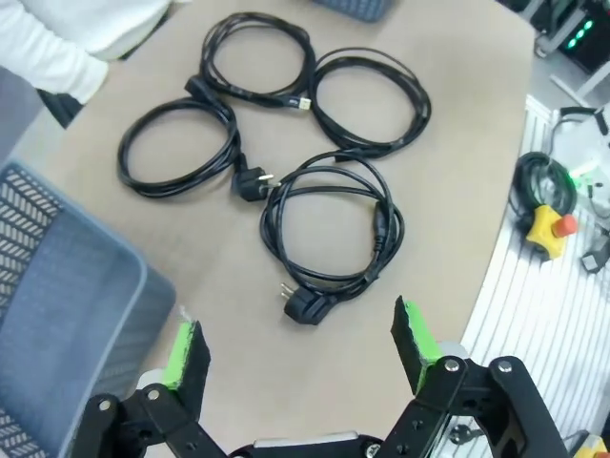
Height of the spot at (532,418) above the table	30.2 centimetres
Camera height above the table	37.4 centimetres
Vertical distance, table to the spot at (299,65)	0.0 centimetres
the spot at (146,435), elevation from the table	26.8 centimetres
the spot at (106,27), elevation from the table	6.1 centimetres
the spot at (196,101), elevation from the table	1.6 centimetres
